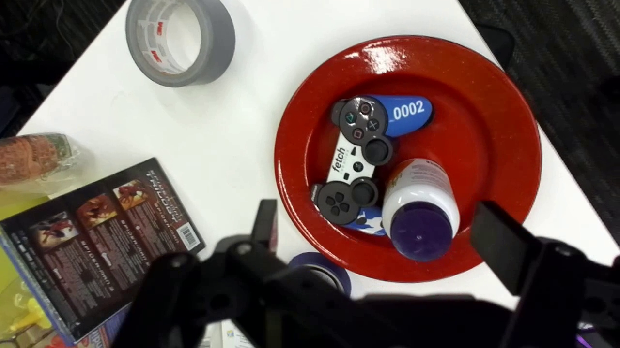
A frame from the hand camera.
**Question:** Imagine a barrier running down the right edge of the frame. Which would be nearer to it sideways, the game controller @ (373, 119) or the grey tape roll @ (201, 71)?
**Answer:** the game controller

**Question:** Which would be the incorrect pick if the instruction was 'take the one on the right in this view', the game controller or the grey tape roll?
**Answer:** the grey tape roll

